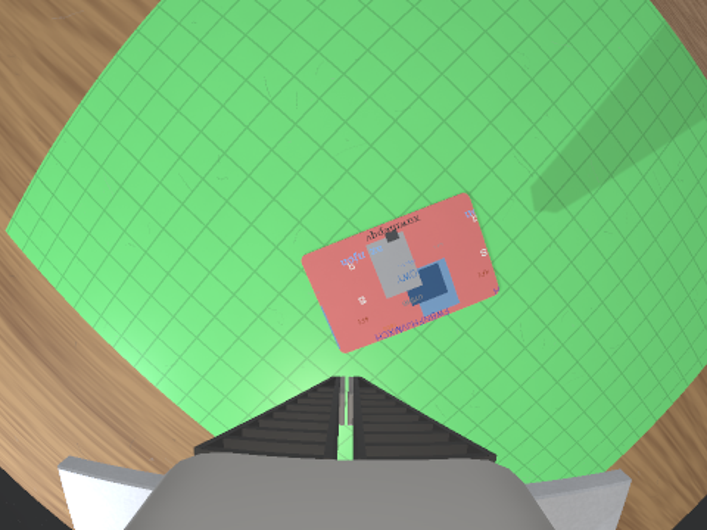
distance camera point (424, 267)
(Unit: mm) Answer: 207 mm.
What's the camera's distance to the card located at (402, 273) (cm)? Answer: 20.8 cm.
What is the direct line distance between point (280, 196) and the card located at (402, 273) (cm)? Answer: 6.8 cm.
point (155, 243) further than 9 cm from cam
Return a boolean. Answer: True
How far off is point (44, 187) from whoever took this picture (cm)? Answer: 19.7 cm.
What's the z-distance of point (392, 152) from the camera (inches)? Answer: 7.7 in.
